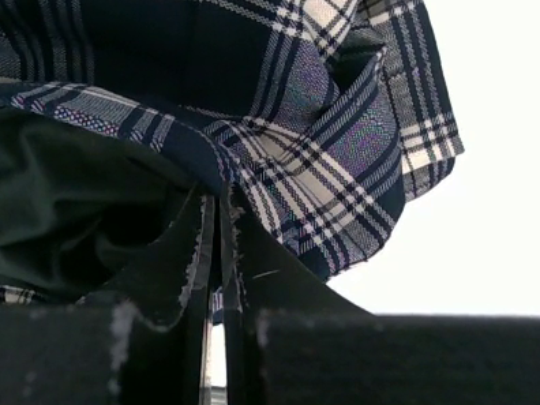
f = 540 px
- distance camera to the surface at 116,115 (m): 0.163
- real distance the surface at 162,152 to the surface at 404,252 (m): 0.173
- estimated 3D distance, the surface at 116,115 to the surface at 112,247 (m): 0.062
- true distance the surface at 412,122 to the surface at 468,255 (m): 0.094
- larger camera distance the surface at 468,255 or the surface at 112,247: surface at 468,255
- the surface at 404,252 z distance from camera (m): 0.290
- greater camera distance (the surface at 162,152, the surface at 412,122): surface at 412,122
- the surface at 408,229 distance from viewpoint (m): 0.284
